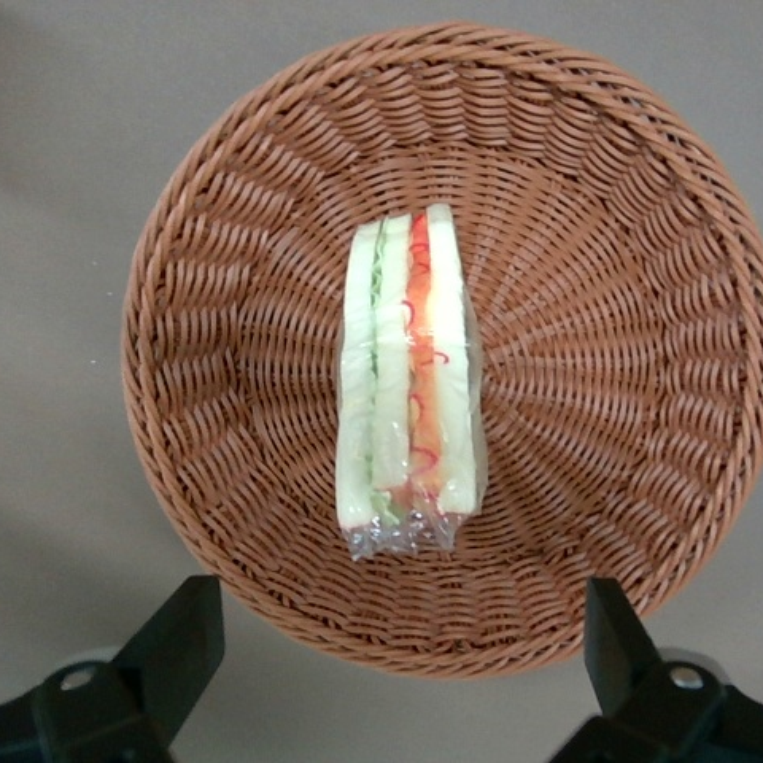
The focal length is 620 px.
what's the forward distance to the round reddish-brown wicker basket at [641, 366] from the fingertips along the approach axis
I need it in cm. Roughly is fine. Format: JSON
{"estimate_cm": 15}

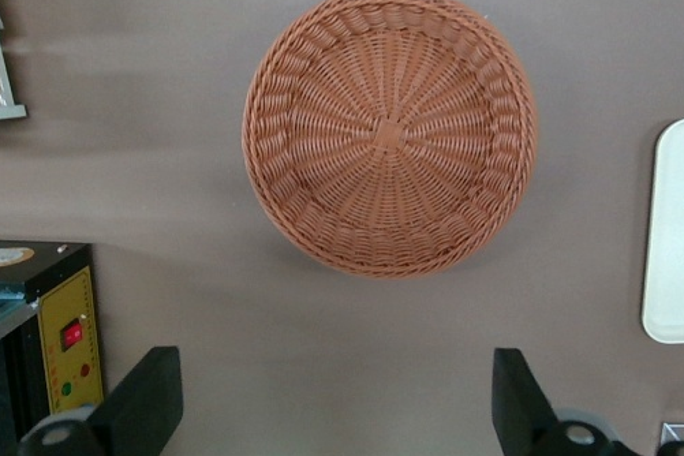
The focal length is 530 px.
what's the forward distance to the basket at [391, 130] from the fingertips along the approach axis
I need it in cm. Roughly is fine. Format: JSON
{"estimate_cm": 42}

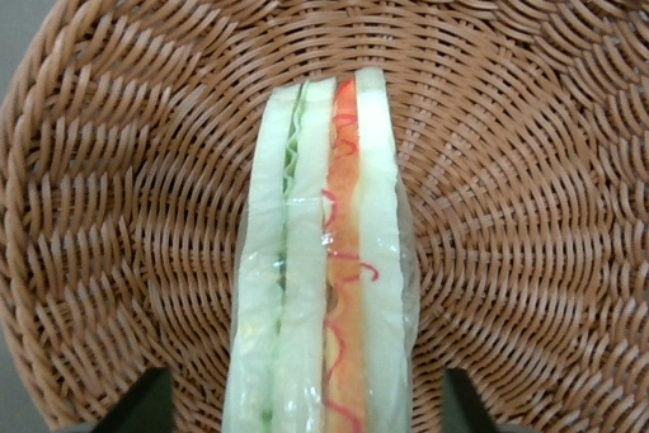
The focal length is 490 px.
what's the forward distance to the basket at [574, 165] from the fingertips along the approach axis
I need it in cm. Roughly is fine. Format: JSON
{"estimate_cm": 6}

